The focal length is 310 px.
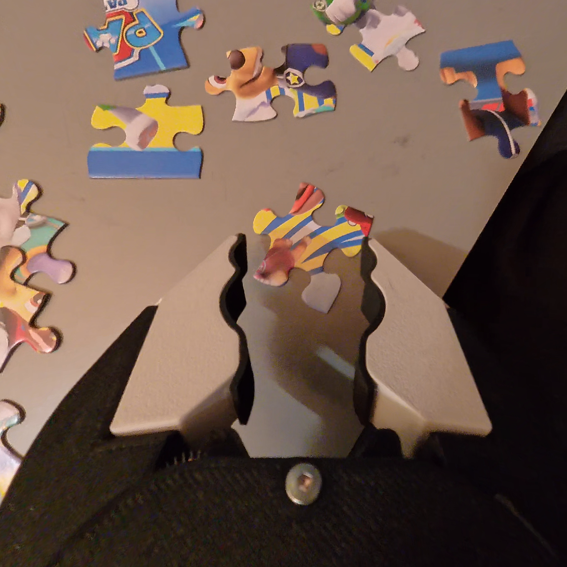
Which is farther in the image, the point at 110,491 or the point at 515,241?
the point at 515,241

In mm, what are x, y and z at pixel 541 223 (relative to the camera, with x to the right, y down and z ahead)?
(151, -36, 167)

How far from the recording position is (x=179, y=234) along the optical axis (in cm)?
16.9

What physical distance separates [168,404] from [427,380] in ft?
0.189

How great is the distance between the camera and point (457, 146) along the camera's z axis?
6.48 inches

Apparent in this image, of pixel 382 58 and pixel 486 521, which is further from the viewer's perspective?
pixel 382 58

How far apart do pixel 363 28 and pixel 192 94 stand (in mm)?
110

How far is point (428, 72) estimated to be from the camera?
0.171m

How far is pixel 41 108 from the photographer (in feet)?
0.601

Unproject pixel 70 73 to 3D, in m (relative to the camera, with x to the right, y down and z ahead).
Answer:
(-0.121, -0.122, 0.185)

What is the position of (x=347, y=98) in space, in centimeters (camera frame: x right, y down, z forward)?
(3.8, -10.8, 17.2)

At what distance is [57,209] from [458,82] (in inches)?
9.30

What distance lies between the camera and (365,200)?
0.165m

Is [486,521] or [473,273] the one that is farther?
[473,273]

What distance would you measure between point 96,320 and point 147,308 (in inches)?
3.49

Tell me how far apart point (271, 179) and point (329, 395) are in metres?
0.118

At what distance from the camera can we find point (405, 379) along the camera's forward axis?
70 millimetres

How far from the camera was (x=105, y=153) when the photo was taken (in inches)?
6.97

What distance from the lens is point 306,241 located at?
0.164 metres

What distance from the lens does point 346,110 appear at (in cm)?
17.1

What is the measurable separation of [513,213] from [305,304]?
13.6 cm
